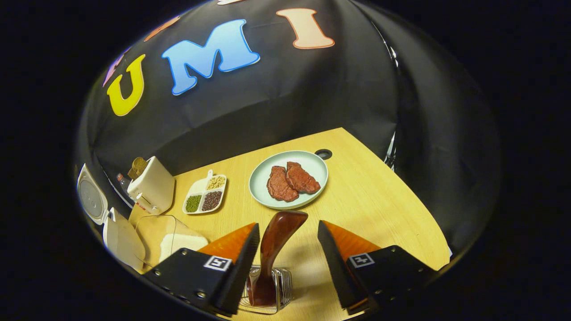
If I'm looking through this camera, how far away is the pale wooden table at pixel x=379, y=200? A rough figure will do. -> 0.25 m
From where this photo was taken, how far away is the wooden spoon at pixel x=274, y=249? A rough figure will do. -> 0.11 m
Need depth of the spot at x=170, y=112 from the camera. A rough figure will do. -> 0.37 m
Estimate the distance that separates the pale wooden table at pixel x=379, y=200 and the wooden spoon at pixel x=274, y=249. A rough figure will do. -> 0.25 m
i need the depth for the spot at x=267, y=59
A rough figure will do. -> 0.34 m
